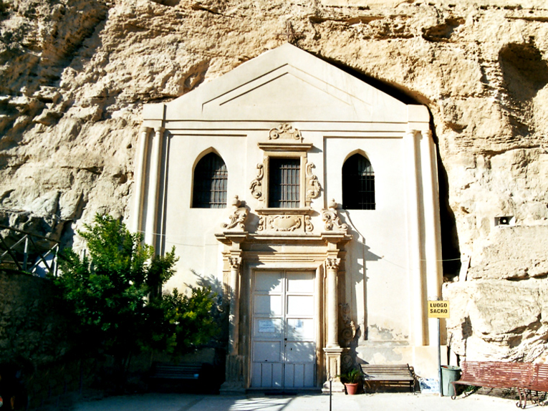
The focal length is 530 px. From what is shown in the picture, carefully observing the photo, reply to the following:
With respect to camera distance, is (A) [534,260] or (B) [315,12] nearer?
(A) [534,260]

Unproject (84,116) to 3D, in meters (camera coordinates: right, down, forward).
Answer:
(-5.02, -2.37, 14.24)

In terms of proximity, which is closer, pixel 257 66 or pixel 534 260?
pixel 534 260

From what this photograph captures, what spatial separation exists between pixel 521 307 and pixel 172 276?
7.63m

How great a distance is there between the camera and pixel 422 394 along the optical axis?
1160 cm

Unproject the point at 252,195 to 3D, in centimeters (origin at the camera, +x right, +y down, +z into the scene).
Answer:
(-54, -26, 1340)

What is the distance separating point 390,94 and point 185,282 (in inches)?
308

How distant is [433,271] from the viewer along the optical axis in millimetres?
12793

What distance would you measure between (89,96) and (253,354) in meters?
8.08

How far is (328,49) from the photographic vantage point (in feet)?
48.4

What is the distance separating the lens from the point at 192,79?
48.0 ft

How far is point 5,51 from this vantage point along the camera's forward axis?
14018 mm

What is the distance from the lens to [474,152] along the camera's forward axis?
1319cm

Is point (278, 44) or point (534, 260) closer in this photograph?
point (534, 260)

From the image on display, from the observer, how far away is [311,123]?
13.8m

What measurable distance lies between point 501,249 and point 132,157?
9335 mm

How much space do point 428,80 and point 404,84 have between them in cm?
65

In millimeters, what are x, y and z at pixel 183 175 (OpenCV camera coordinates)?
(-2324, -778, 13662)

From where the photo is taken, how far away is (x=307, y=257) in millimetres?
12851

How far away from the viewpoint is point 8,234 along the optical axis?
12.8 m

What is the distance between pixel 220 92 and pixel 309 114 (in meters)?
2.40
